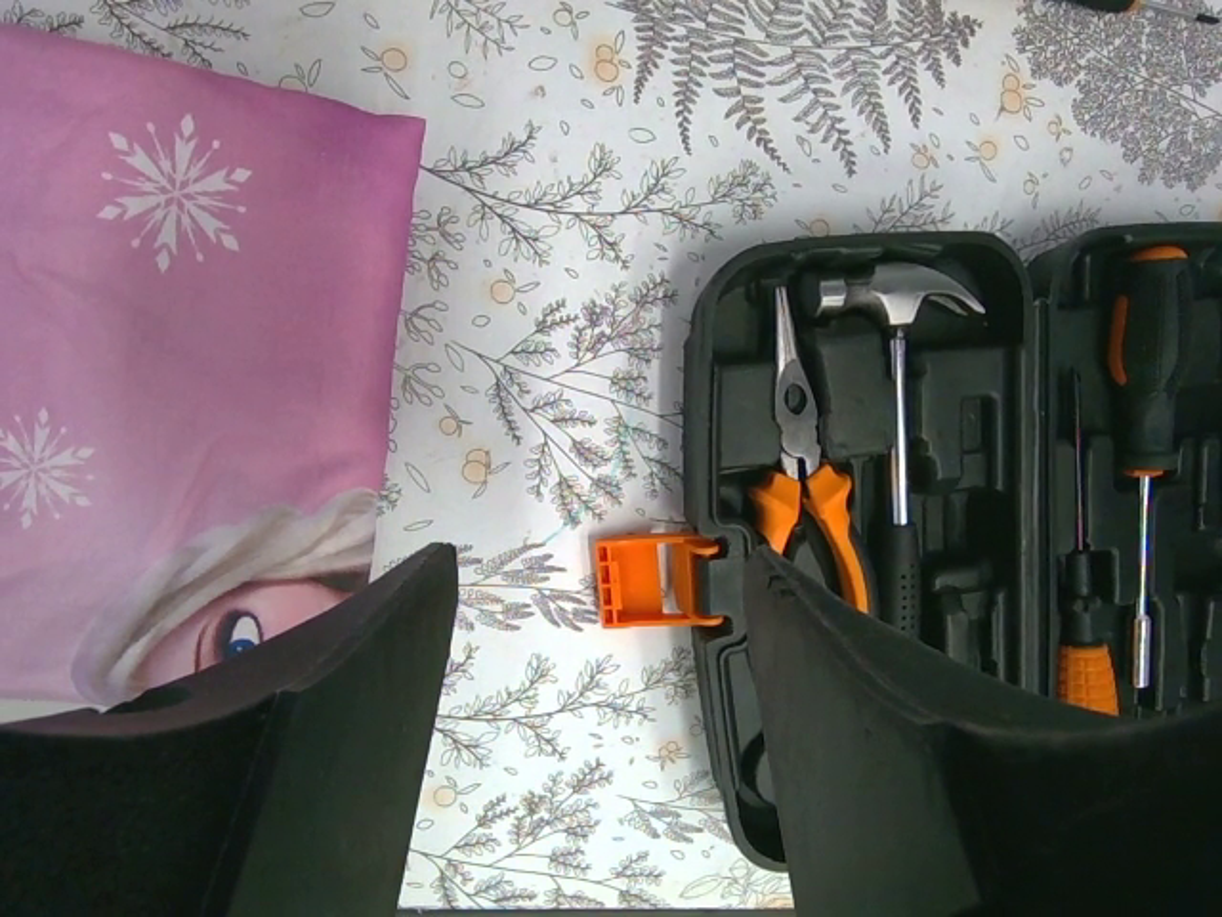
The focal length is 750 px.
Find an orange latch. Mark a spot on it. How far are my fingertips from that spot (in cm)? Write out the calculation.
Where the fingertips would meet: at (596, 562), depth ≈ 14.9 cm
Orange latch: at (631, 562), depth ≈ 30.0 cm
Ahead = object depth − fingertip depth = 30.0 − 14.9 = 15.1 cm
Right of the fingertips ≈ 1.0 cm
Down from the fingertips ≈ 1.9 cm
Total distance = √(ahead² + right² + down²) = √(15.1² + 1.0² + 1.9²) = 15.3 cm
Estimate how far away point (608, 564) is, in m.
0.296
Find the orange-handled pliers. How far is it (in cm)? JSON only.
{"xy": [808, 486], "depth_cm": 29.4}
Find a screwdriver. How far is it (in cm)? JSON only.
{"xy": [1148, 342], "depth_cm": 31.3}
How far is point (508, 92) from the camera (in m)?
0.275
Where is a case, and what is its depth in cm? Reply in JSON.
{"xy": [990, 421], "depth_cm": 30.9}
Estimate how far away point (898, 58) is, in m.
0.309
